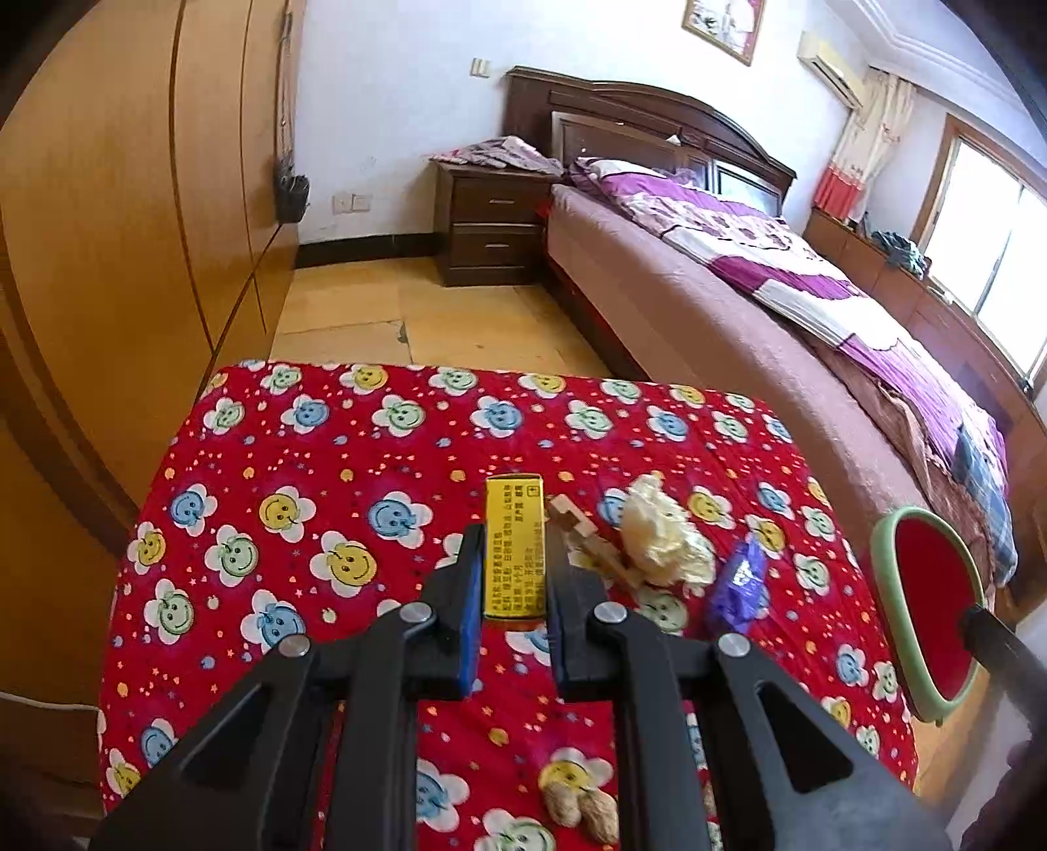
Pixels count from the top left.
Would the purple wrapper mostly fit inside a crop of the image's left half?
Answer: no
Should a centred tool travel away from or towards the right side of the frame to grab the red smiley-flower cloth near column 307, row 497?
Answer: away from
